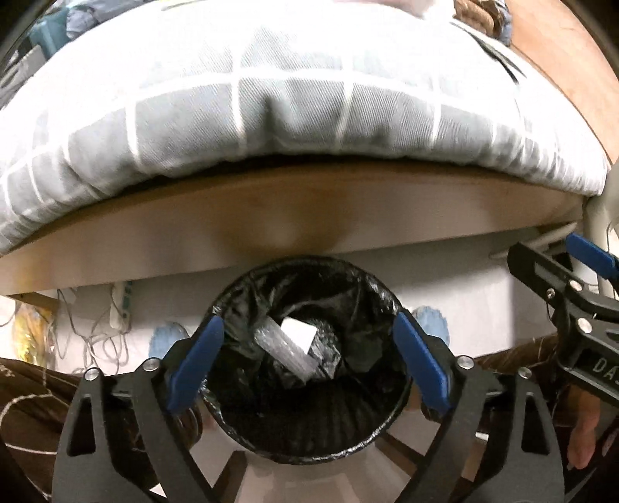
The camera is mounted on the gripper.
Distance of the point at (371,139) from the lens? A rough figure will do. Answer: About 102mm
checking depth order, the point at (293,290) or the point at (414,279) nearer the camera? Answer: The point at (293,290)
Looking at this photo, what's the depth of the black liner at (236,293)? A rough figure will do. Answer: About 285mm
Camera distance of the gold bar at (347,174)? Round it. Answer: Not in view
